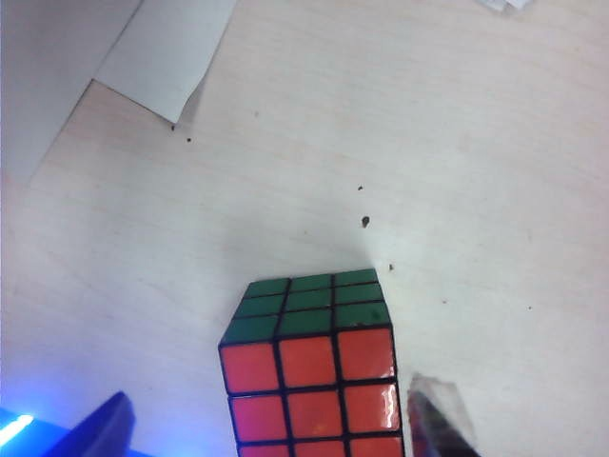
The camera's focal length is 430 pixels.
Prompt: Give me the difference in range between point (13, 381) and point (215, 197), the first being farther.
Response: about 3.1 centimeters

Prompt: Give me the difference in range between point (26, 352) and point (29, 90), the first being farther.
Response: about 3.2 centimeters

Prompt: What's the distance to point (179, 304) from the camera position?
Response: about 20.5 centimeters

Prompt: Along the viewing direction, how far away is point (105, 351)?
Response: about 21.4 centimeters

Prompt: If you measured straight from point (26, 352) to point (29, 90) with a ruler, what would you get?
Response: about 12.7 centimeters

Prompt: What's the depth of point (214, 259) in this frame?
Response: about 19.8 centimeters

